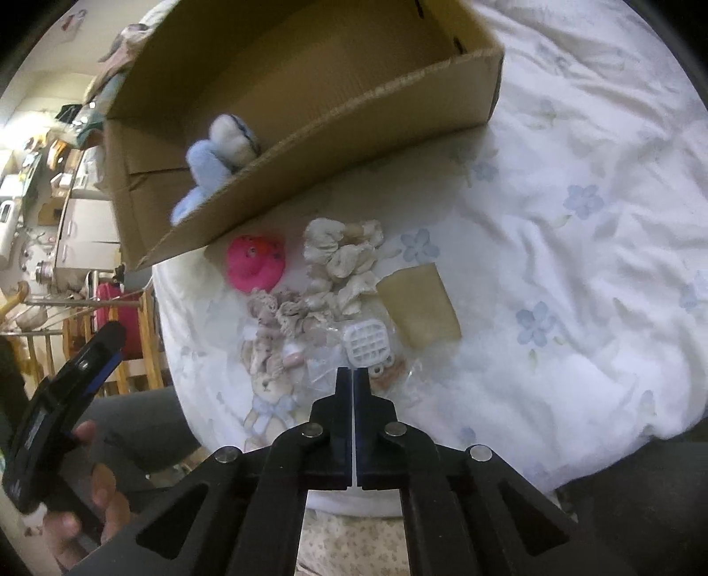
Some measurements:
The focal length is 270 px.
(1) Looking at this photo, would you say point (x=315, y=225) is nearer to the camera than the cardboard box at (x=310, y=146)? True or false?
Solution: False
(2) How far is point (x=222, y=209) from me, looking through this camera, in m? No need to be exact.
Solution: 0.14
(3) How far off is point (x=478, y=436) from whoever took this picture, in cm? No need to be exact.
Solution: 13
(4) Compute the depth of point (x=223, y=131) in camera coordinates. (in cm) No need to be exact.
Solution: 14
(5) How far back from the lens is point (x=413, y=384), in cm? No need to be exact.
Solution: 15
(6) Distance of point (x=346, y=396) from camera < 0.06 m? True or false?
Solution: False
